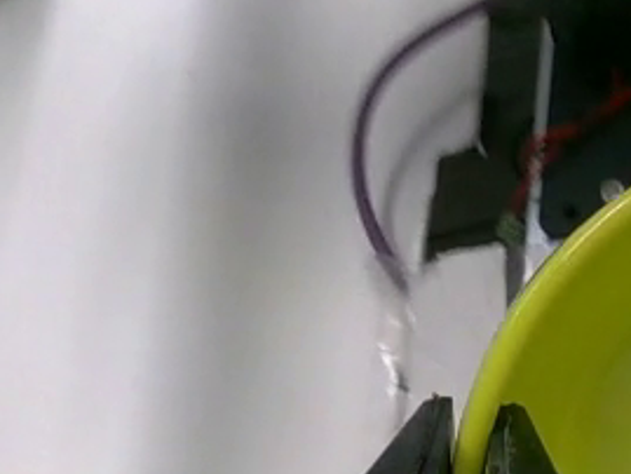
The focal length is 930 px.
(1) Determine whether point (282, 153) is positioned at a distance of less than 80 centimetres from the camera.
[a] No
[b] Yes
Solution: [b]
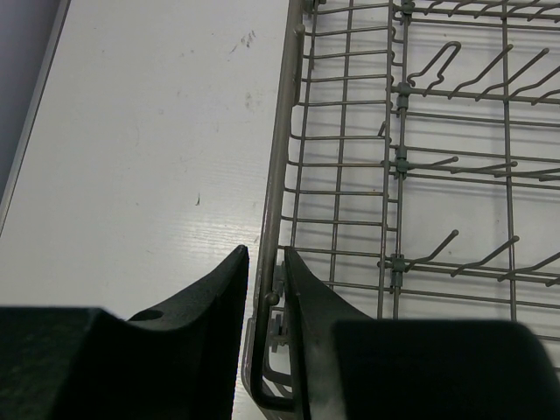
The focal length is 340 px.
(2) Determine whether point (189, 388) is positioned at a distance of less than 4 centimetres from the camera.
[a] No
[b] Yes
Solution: [a]
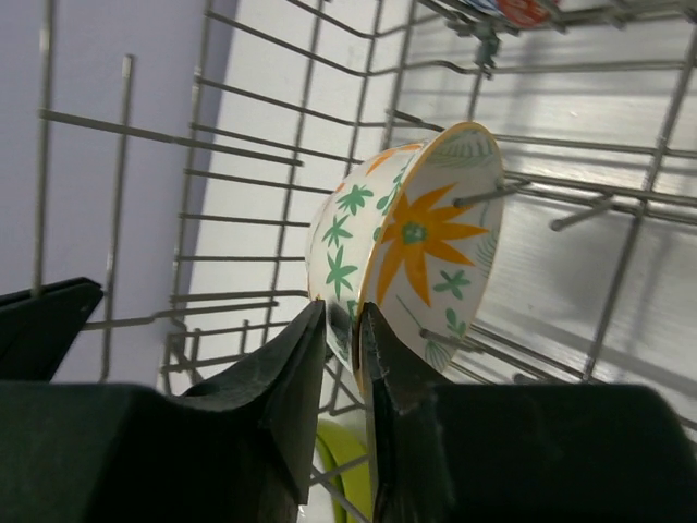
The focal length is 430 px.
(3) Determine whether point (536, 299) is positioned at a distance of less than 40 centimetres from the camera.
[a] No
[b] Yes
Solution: [b]
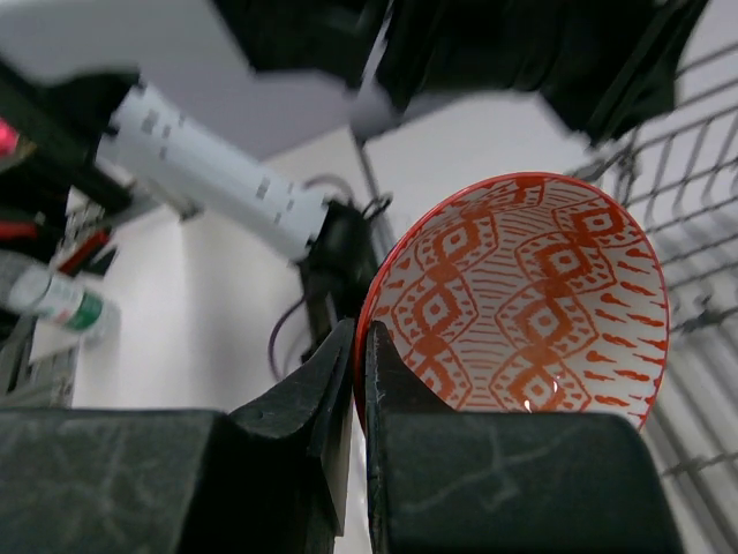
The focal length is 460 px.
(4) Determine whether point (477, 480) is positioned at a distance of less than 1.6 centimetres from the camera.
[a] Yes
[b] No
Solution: [b]
